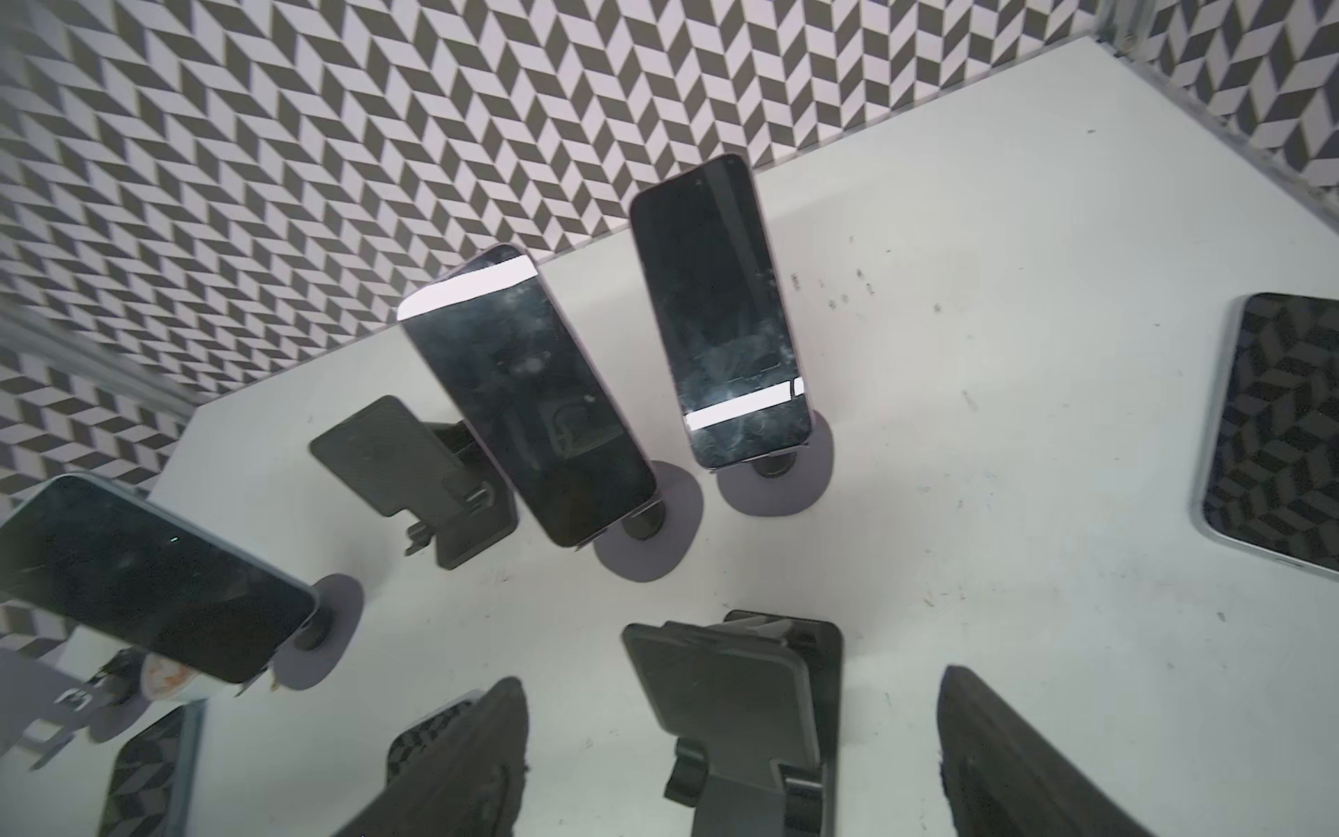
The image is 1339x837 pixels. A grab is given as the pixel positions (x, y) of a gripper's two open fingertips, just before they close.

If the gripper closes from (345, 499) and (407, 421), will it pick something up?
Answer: No

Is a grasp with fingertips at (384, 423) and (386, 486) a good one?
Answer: Yes

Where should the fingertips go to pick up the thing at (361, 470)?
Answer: [[333, 484], [441, 414]]

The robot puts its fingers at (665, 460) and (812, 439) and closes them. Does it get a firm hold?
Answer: No

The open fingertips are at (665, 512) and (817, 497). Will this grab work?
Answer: No

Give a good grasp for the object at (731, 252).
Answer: [[637, 303], [789, 269]]

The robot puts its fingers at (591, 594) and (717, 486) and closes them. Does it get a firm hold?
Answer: No

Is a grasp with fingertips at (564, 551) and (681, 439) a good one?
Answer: No

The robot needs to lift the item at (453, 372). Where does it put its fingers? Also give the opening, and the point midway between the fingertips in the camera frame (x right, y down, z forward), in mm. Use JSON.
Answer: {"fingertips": [[428, 375], [568, 296]], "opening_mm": 83, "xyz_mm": [-110, -48, 237]}

